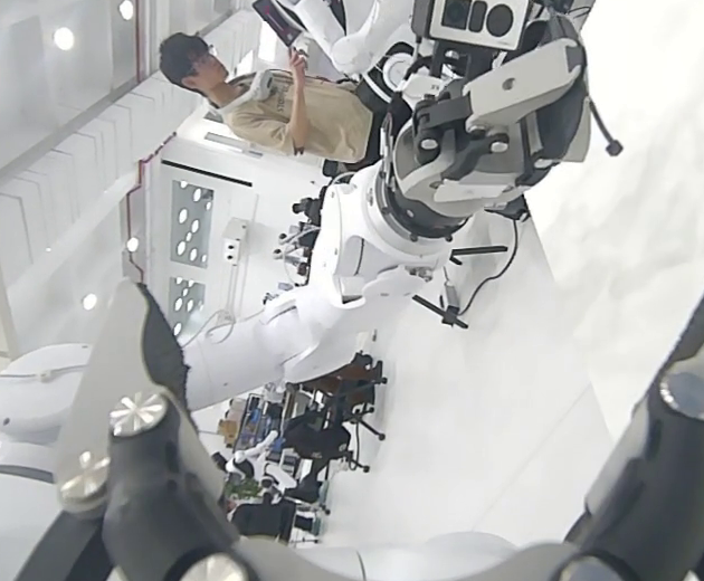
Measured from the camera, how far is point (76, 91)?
197.40 inches

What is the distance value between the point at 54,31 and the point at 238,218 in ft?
7.319

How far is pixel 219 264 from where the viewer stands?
18.801ft

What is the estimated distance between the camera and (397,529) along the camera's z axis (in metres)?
3.171

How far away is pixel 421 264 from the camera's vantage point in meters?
0.369

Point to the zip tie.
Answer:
(601, 123)

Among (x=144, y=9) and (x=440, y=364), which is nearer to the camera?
(x=440, y=364)

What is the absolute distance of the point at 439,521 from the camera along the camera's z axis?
8.357 ft

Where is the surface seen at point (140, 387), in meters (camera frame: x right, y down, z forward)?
(-0.035, 0.016, 0.095)

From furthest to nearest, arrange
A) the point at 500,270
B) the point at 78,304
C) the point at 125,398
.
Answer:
the point at 78,304 → the point at 500,270 → the point at 125,398

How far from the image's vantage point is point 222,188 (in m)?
5.432

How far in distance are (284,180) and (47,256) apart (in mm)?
2254

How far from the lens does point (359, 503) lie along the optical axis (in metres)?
4.095

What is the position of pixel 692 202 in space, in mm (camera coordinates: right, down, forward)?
(211, -54, 281)

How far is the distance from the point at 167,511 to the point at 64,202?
216.27 inches

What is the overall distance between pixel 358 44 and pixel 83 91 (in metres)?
4.673

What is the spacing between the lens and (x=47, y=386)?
55.6cm

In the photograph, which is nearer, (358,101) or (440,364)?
(358,101)
